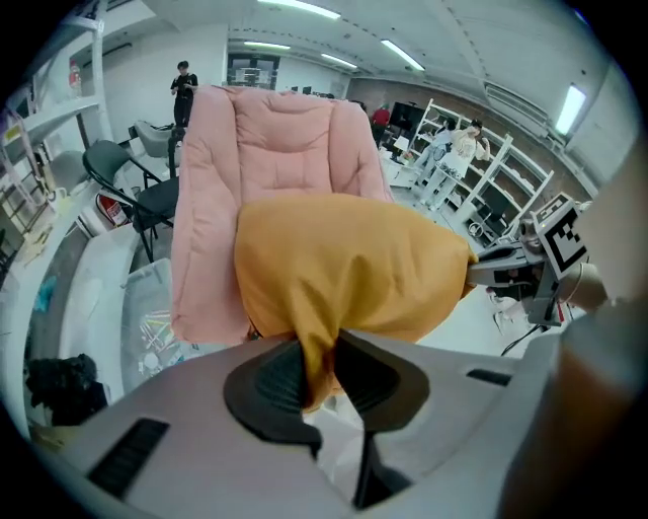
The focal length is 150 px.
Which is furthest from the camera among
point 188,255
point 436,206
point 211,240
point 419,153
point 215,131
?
point 419,153

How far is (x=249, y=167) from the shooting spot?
0.45 meters

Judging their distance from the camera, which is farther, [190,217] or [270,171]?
[270,171]

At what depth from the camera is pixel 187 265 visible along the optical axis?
0.22 metres

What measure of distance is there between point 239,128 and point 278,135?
0.451 feet

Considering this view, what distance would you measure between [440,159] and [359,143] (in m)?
2.09

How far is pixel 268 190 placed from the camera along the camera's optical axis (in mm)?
502

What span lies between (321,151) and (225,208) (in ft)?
1.42

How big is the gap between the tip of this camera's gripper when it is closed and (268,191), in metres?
0.52

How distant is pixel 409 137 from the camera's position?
10.448ft

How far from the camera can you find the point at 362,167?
502 millimetres

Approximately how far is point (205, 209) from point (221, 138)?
253 millimetres

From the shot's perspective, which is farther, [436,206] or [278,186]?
[436,206]

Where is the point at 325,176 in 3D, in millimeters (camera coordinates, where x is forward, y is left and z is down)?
(568, -17, -319)

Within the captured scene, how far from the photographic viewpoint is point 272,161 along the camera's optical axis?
480 mm

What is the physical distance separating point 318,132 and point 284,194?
0.28m

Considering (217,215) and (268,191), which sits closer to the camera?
(217,215)

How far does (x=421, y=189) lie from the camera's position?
111.78 inches

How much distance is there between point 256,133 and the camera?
408 millimetres

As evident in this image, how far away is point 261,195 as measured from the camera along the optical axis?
1.602 ft

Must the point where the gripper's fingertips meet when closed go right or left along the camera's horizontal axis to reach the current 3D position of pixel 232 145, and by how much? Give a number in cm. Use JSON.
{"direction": "left", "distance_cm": 28.5}

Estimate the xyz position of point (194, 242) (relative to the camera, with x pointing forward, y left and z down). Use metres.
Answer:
(0.238, 0.237, -0.027)

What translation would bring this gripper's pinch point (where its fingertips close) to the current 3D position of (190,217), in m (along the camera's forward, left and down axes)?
(0.140, 0.273, -0.134)

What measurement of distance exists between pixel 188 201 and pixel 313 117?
1.679 ft

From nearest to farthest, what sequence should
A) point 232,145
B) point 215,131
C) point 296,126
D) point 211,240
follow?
point 211,240 < point 215,131 < point 232,145 < point 296,126

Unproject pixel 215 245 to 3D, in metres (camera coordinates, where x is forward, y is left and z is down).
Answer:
(0.258, 0.203, -0.021)
